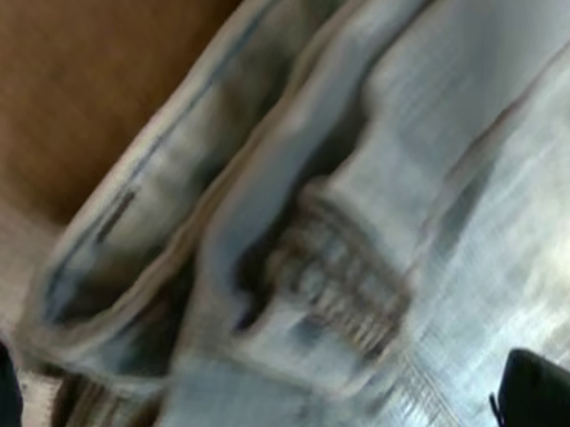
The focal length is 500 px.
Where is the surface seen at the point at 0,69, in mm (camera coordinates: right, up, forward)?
(-40, 20, 67)

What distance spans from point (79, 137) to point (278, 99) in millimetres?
35

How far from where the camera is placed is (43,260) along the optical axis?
0.284 feet

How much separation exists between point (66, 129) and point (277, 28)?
3.8cm

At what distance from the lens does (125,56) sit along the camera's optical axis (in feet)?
0.252

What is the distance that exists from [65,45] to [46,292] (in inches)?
1.56

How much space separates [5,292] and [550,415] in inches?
3.67

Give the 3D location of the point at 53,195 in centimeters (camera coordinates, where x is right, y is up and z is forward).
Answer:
(-3.9, 0.3, 8.2)

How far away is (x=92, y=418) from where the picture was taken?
0.301 ft

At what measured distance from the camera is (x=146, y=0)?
7.4 cm

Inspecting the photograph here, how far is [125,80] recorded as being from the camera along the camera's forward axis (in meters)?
0.079

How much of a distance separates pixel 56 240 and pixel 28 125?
22mm

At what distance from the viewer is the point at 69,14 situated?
6.9cm

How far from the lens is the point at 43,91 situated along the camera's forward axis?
7.2cm

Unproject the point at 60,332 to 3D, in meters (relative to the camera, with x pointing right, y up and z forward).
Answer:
(-0.038, -0.020, 0.082)

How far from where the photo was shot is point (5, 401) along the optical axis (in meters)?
0.089

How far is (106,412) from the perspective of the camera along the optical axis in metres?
0.092
